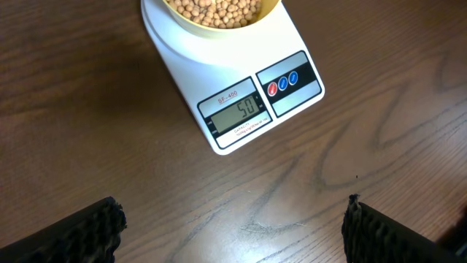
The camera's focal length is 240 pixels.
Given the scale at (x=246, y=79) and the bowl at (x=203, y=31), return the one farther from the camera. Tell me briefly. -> It would be the scale.
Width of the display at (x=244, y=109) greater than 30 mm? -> nope
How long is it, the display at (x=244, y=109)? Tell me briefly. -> 51 mm or so.
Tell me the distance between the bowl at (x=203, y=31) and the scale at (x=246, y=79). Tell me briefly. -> It comes to 73 mm.
